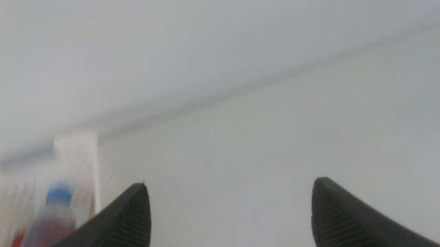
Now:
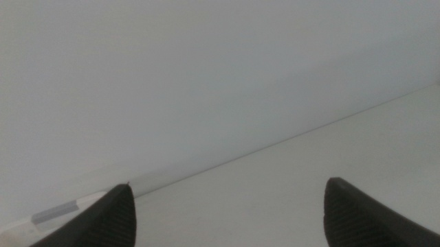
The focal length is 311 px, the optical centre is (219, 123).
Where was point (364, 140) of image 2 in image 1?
[436, 70]
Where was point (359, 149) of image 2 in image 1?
[428, 81]
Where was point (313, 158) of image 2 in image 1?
[367, 88]
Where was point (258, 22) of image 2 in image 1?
out of view
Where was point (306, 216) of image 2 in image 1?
[354, 165]
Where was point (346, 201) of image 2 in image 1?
on the gripper
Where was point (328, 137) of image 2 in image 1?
[389, 62]
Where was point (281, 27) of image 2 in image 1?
out of view
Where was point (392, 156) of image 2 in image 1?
out of view
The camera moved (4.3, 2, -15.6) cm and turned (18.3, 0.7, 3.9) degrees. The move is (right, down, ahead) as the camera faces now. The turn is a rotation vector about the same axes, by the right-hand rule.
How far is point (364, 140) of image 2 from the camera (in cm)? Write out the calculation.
Match in image 1: (436, 70)
Lens distortion: small
Without the rotation = (436, 70) rotated by (-18.3, -0.7, -3.9) degrees = (428, 156)
Parallax in x = 428 - 364 = 64 px
Pixels from centre = 428 - 219 = 209 px
Depth = (focal length * move right - pixels from centre * move ahead) / parallax = (311 * 4.3 - 209 * (-15.6)) / 64 = (1337.3 - (-3260.4)) / 64 = 4597.7 / 64 = 71.8 cm
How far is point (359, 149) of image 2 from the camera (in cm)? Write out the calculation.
Match in image 1: (428, 81)
Lens distortion: small
Without the rotation = (428, 81) rotated by (-18.3, -0.7, -3.9) degrees = (423, 167)
Parallax in x = 423 - 359 = 64 px
Pixels from centre = 423 - 219 = 204 px
Depth = (focal length * move right - pixels from centre * move ahead) / parallax = (311 * 4.3 - 204 * (-15.6)) / 64 = (1337.3 - (-3182.4)) / 64 = 4519.7 / 64 = 70.6 cm
